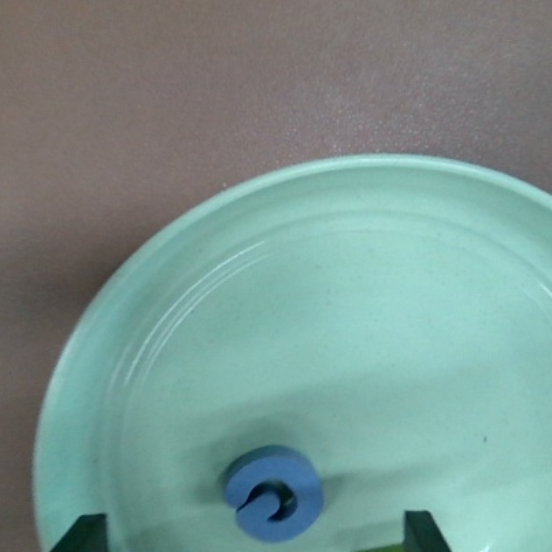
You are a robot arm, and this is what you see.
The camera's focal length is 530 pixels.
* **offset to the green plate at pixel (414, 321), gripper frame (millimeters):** right by 50, then up by 62, then forward by 13
